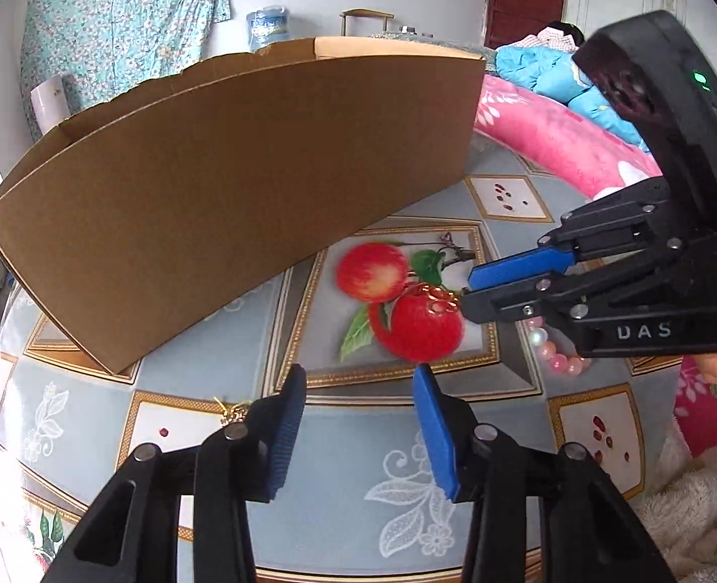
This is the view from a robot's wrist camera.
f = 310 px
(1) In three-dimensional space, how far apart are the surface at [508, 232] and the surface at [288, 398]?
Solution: approximately 0.191 m
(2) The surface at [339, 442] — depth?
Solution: approximately 0.117 m
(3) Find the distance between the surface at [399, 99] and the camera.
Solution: approximately 0.145 m
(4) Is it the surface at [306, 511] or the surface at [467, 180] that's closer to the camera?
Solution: the surface at [306, 511]
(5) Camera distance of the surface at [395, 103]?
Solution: approximately 0.146 m
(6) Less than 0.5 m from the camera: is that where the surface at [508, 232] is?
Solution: yes
